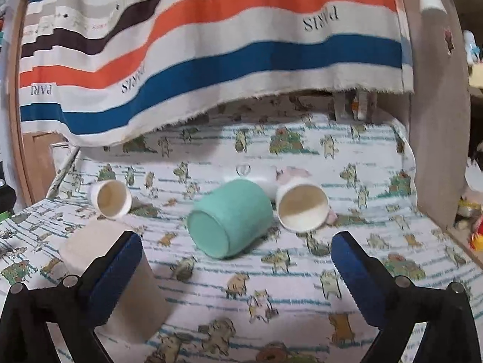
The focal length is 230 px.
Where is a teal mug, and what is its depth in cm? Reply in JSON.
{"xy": [225, 221], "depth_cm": 25.2}
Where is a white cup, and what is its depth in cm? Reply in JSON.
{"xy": [110, 196], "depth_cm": 41.0}
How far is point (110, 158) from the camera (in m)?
0.581
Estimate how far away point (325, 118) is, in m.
0.547
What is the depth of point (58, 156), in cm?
65.0
